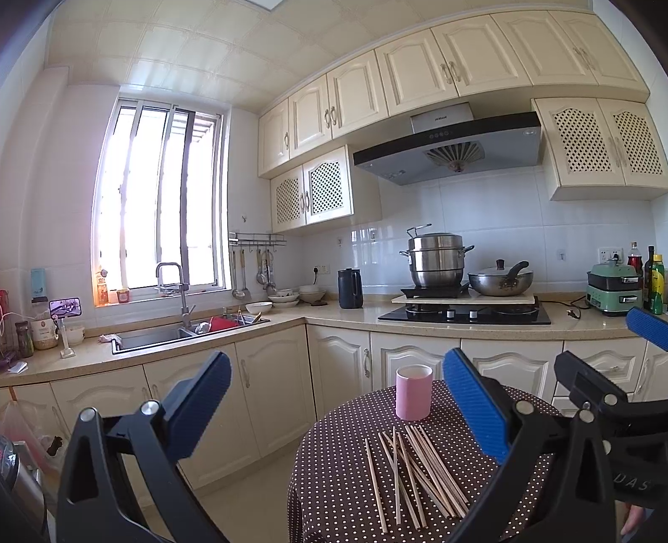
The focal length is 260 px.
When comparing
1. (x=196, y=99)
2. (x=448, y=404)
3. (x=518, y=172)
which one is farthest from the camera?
(x=196, y=99)

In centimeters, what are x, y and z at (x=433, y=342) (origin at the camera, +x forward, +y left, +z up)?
(93.5, -39.0, -27.6)

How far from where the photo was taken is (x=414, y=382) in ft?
1.606

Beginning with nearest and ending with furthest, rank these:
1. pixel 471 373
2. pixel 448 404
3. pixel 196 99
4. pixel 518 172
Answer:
pixel 471 373 → pixel 448 404 → pixel 518 172 → pixel 196 99

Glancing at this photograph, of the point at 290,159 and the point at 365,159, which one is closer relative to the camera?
the point at 365,159

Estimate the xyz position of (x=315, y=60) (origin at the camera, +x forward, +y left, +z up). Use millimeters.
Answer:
(1291, 127, 1405)

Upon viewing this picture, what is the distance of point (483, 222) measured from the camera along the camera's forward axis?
1257 millimetres

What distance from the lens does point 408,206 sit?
5.092 feet

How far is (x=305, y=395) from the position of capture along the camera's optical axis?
1.335 metres

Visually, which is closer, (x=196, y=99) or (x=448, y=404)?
(x=448, y=404)

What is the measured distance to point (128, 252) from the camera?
1.185 metres

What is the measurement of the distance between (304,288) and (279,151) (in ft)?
3.331

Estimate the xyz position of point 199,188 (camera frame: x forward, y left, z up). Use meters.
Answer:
(1.578, 0.944, 0.593)

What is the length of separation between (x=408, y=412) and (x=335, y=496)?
266 millimetres

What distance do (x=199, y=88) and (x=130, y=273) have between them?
1.381 m

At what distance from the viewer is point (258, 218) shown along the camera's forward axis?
6.032ft

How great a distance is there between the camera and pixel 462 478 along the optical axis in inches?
10.66

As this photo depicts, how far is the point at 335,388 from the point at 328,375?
0.083m

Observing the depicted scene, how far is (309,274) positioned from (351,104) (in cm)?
134.1

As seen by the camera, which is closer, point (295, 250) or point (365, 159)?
point (365, 159)

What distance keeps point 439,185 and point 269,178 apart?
1.262 meters

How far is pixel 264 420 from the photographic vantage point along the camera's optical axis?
112.0 centimetres

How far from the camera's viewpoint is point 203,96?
4.758ft
